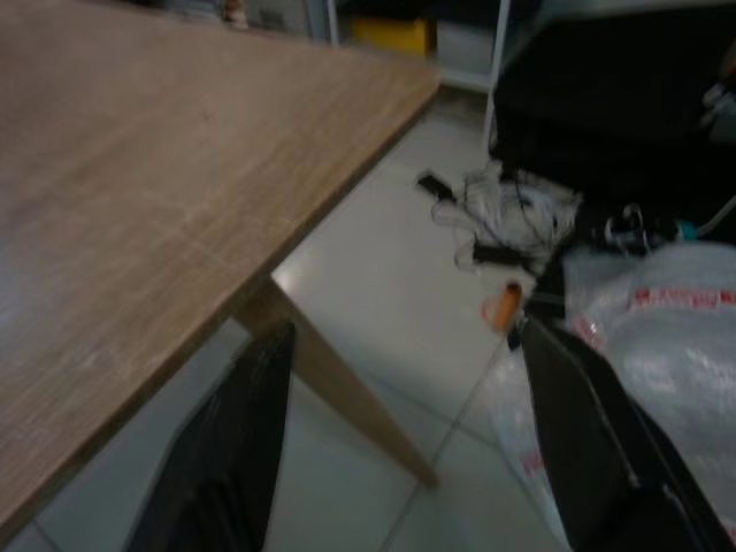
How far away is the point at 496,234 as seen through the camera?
1.150m

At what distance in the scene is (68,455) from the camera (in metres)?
0.186

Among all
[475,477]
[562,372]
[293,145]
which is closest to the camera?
[562,372]

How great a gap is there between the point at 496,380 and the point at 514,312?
16.6 centimetres

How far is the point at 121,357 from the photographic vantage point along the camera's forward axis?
0.213 metres

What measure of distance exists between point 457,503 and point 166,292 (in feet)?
2.402

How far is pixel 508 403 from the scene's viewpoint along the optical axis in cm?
88.0

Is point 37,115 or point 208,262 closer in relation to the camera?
point 208,262

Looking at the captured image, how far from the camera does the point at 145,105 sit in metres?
0.369

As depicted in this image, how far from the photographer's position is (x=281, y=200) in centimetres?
26.7

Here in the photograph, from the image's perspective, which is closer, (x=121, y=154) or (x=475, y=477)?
(x=121, y=154)

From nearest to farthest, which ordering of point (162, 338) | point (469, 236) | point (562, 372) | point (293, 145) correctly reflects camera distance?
point (562, 372) < point (162, 338) < point (293, 145) < point (469, 236)

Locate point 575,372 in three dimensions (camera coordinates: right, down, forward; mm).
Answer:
(36, 17, 84)

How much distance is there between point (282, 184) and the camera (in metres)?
0.277

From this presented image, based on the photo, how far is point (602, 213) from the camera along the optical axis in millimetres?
1118

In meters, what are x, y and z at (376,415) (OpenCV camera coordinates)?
(0.001, 0.174, 0.588)

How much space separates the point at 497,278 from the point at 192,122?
2.822 feet

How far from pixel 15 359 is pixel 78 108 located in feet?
0.830

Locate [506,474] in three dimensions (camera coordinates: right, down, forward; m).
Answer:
(0.230, 0.347, 0.823)

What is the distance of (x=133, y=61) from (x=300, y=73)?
182 millimetres

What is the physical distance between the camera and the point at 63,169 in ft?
1.070

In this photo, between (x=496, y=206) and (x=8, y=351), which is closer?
(x=8, y=351)

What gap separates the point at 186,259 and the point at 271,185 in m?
0.066
